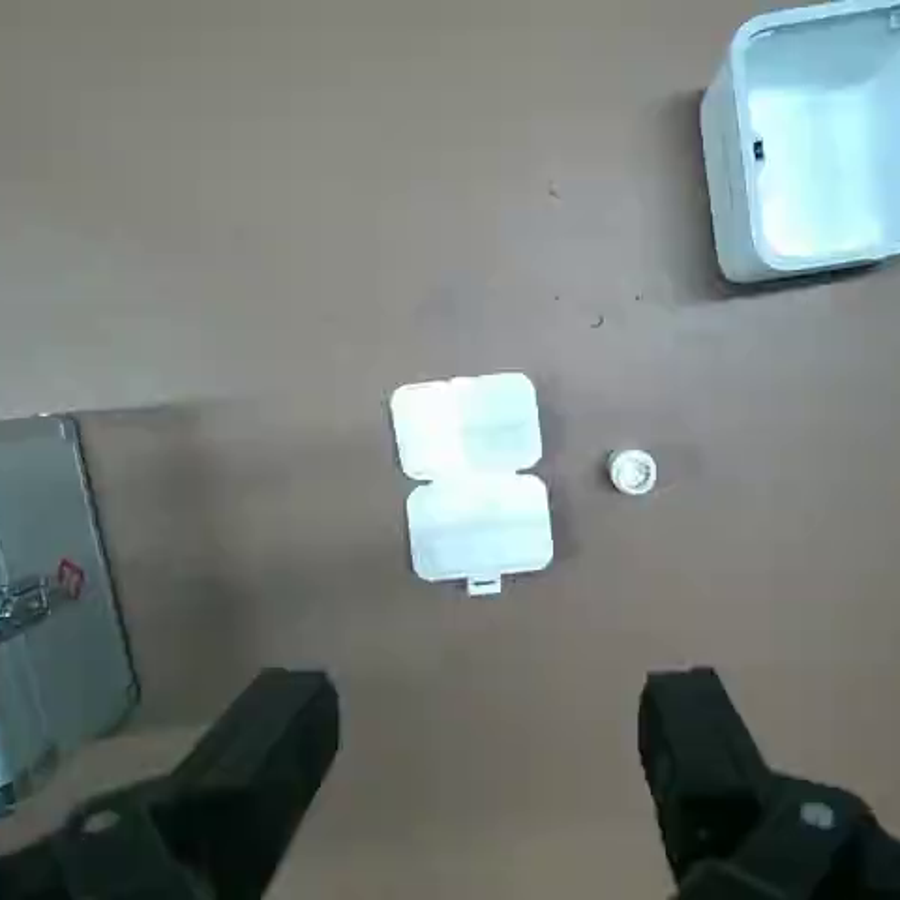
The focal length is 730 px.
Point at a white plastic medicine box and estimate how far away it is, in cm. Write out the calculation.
Pixel: (479, 516)
Endpoints: (460, 379), (487, 593)
Apparent size = sqrt((487 - 460)^2 + (593 - 379)^2) = 216 px
True size: about 16.4 cm
Distance from the camera = focal length * true size / apparent size = 730 * 16.4 / 216 = 55.4 cm
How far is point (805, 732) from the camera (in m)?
0.605
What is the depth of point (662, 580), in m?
0.588
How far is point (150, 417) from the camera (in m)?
0.574
